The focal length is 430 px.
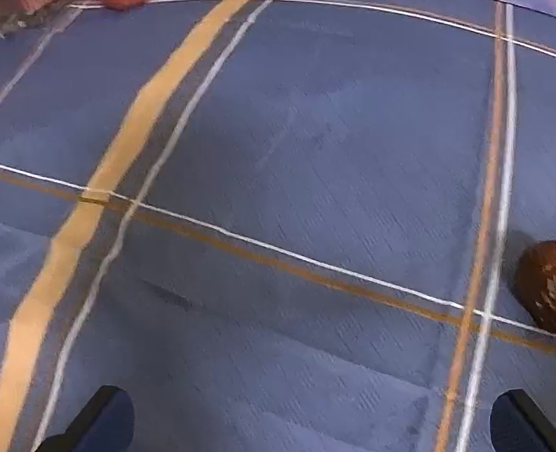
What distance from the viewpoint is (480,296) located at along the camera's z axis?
0.189m

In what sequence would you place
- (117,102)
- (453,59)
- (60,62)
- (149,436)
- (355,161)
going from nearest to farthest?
1. (149,436)
2. (355,161)
3. (453,59)
4. (117,102)
5. (60,62)

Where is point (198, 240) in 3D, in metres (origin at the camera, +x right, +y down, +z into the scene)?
(-0.042, 0.008, 0.226)

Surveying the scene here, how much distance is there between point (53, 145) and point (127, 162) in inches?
3.09

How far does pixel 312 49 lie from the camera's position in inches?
11.47

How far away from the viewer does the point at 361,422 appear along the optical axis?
169mm

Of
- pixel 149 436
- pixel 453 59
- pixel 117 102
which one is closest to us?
pixel 149 436

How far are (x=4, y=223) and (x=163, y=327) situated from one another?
155mm

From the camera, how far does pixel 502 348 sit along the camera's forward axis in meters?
0.174

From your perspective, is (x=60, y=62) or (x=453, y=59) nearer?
(x=453, y=59)

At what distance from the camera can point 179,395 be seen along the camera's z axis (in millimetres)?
186

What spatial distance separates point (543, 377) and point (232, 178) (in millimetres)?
194

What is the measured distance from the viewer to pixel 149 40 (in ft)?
1.095

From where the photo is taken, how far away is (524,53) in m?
0.268

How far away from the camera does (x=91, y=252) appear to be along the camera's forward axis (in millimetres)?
233

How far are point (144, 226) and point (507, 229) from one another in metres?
0.198

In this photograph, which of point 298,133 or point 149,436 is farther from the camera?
point 298,133

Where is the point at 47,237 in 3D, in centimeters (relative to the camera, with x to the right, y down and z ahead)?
(-14.5, 0.4, 24.4)

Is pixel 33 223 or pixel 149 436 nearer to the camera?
pixel 149 436

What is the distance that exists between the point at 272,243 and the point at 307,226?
0.020m

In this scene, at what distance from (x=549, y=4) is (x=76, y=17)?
0.469m

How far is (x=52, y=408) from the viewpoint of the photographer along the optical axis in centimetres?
19.0

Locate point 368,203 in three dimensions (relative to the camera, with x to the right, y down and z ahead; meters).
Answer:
(0.047, -0.012, 0.222)
